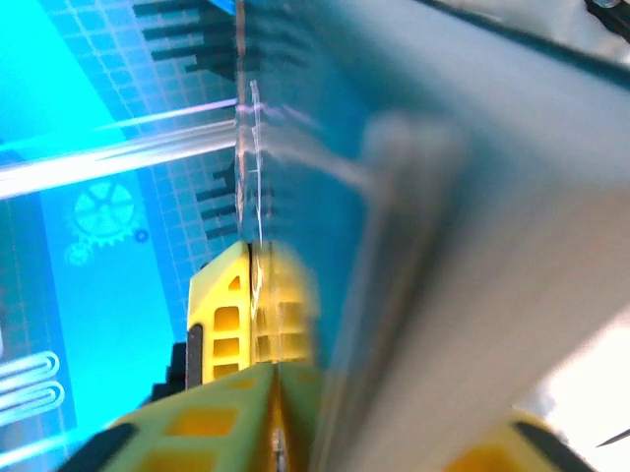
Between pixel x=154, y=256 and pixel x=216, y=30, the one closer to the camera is pixel x=216, y=30.
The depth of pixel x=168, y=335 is 73.1 centimeters.
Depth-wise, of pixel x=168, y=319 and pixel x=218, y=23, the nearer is pixel x=218, y=23.
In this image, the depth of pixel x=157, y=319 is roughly 73.7 centimeters.
